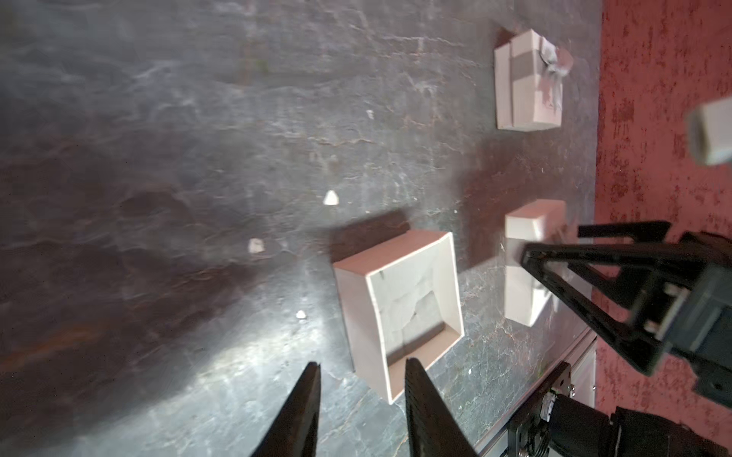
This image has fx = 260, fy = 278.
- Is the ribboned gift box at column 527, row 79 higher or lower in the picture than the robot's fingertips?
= higher
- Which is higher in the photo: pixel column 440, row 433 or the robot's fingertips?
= the robot's fingertips
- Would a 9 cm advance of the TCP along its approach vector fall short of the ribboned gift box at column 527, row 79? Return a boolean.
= true
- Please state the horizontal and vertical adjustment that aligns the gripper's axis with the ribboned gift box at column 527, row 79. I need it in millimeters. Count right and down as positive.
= (151, -95)
